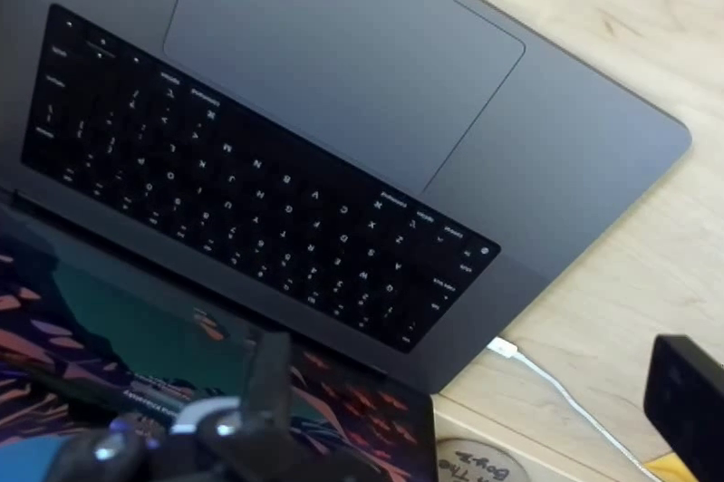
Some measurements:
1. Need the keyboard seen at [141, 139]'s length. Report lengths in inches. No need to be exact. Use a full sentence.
Measured along its longest side, the keyboard seen at [141, 139] is about 11 inches.
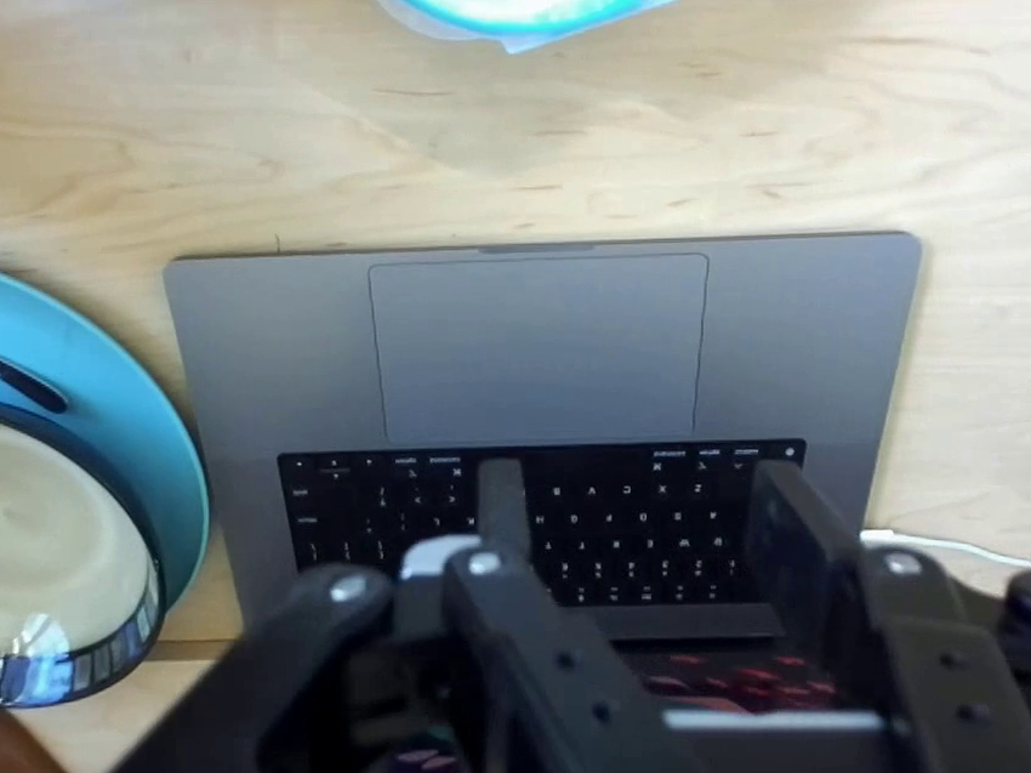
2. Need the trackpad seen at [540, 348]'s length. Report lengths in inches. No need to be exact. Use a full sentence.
Measured along its longest side, the trackpad seen at [540, 348] is about 6 inches.
